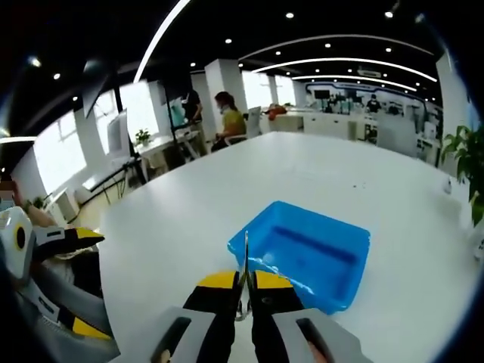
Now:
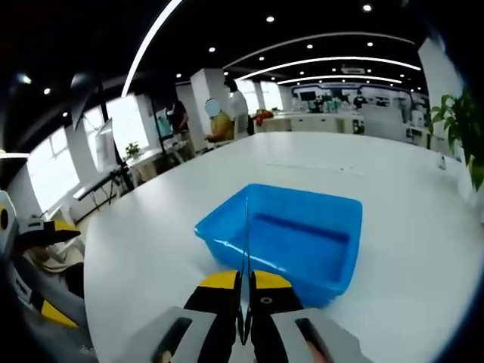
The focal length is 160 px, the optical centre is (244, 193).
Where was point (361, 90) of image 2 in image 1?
[376, 93]
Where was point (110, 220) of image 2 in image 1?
[123, 215]
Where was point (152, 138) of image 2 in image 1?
[163, 125]
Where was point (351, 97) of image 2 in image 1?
[365, 99]
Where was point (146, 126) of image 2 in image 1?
[157, 113]
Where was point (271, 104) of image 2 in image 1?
[284, 99]
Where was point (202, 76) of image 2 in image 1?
[216, 67]
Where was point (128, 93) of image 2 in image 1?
[141, 79]
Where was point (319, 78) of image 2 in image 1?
[334, 77]
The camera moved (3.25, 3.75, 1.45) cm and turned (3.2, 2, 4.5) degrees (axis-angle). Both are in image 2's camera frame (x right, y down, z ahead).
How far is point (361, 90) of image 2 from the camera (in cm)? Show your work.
In image 1: (376, 93)
Lens distortion: too large to triangulate
Estimated depth ≈ 327.5 cm
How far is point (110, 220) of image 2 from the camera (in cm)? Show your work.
In image 1: (123, 215)
Lens distortion: too large to triangulate
Estimated depth ≈ 36.3 cm
